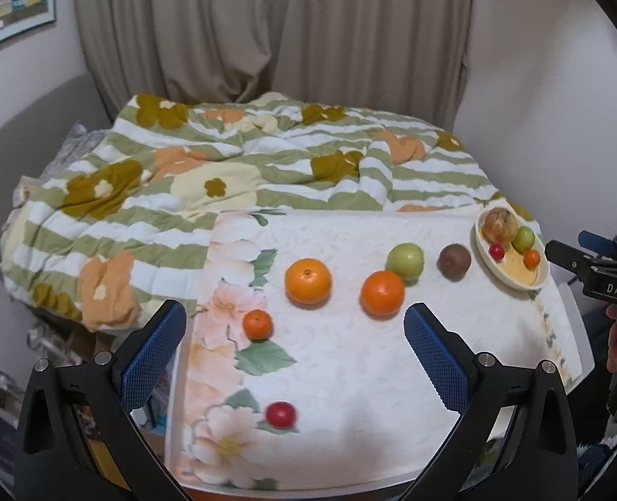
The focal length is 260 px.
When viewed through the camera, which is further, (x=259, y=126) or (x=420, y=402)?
(x=259, y=126)

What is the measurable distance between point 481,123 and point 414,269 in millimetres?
1225

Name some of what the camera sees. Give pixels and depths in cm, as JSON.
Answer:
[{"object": "brown kiwi", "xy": [454, 260], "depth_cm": 34.9}, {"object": "small red fruit", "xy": [280, 413], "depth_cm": 22.5}, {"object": "tablecloth", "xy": [341, 371], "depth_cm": 28.0}, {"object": "pale green apple", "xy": [404, 259], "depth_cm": 33.6}]

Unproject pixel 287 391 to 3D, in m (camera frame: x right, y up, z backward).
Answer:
(-0.021, -0.160, -0.262)

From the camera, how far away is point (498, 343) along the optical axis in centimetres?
29.5

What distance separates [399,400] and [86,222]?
903 millimetres

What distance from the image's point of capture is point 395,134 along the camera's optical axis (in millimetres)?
1056

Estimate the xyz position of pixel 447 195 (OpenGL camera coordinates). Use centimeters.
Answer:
(45.7, 17.2, -75.2)

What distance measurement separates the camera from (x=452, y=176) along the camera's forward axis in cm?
87.0

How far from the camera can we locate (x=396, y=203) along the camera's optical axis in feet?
2.465

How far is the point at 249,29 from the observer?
2.817ft

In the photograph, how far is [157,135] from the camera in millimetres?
810

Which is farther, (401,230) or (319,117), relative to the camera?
(319,117)

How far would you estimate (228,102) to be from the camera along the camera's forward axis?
1.189m

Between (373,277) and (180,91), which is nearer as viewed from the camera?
(373,277)

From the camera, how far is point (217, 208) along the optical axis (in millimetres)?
695

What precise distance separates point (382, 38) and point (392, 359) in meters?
1.454

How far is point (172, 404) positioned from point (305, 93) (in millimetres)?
1508
